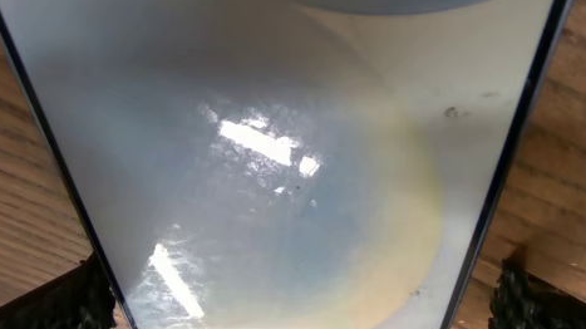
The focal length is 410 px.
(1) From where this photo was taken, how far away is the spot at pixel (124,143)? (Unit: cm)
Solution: 7.5 cm
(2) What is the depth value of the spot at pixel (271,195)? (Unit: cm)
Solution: 8.0 cm
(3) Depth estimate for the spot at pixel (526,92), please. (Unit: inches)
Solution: 2.5 in
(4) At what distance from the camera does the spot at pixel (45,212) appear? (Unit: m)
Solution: 0.092 m
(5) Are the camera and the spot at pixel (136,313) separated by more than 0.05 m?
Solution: yes
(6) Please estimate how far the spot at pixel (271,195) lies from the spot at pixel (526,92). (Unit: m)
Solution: 0.048 m
